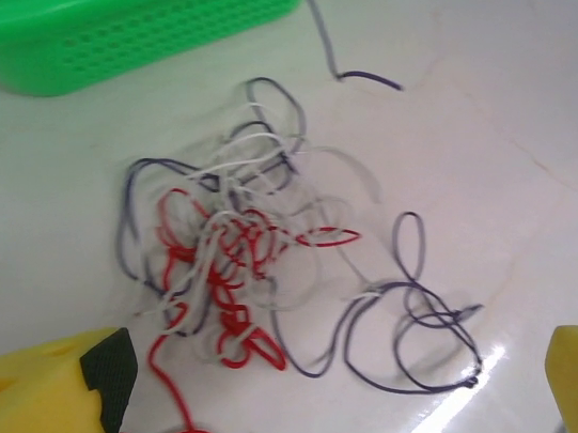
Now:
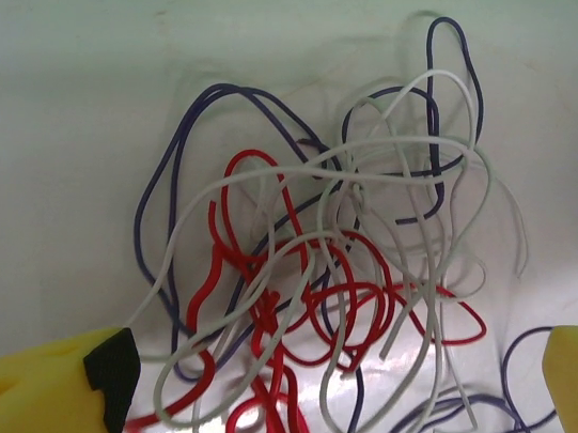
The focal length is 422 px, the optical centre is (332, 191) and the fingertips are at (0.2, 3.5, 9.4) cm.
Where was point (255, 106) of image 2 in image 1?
[166, 167]
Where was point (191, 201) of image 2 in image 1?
[145, 230]
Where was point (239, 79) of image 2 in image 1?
[150, 155]
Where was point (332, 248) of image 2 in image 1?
[237, 224]
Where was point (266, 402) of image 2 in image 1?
[234, 329]
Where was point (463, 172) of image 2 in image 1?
[309, 153]
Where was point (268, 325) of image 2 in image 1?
[217, 280]
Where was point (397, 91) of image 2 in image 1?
[244, 128]
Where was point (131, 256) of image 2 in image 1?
[118, 271]
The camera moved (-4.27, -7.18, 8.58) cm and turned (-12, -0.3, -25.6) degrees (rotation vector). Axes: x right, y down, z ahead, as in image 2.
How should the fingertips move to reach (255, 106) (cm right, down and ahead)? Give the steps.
Match in image 1: (166, 167)
Lens distortion: small
With the camera's turn undone = (166, 167) rotated by (12, 0.3, 25.6) degrees = (208, 5)
Shift in y = 5 - 106 = -101 px
Pixels from centre = 5 - 191 = -186 px
Depth = (focal length × move down - pixels from centre × move ahead) / shift = (422 × (-7.18) - (-186) × 8.58) / (-101) = (-3029.96 - (-1595.88)) / (-101) = -1434.08 / (-101) = 14.2 cm
Right of the camera = (x - centre x) × depth / focal length = (255 - 332) × 14.2 / 422 = -2.6 cm
Down from the camera = (y - centre y) × depth / focal length = (106 - 191) × 14.2 / 422 = -2.9 cm
Offset = (right, down, depth) - fingertips = (-2.6, -2.9, 14.2) - (0.2, 3.5, 9.4) = (-2.8, -6.4, 4.8) cm
Between the fingers? no
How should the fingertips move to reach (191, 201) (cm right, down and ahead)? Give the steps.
Match in image 1: (145, 230)
Lens distortion: small
With the camera's turn undone = (145, 230) rotated by (12, 0.3, 25.6) degrees = (165, 58)
Shift in y = 58 - 201 = -143 px
Pixels from centre = 58 - 191 = -133 px
Depth = (focal length × move down - pixels from centre × move ahead) / shift = (422 × (-7.18) - (-133) × 8.58) / (-143) = (-3029.96 - (-1141.14)) / (-143) = -1888.82 / (-143) = 13.2 cm
Right of the camera = (x - centre x) × depth / focal length = (191 - 332) × 13.2 / 422 = -4.4 cm
Down from the camera = (y - centre y) × depth / focal length = (201 - 191) × 13.2 / 422 = 0.3 cm
Offset = (right, down, depth) - fingertips = (-4.4, 0.3, 13.2) - (0.2, 3.5, 9.4) = (-4.6, -3.2, 3.8) cm
Between the fingers? no
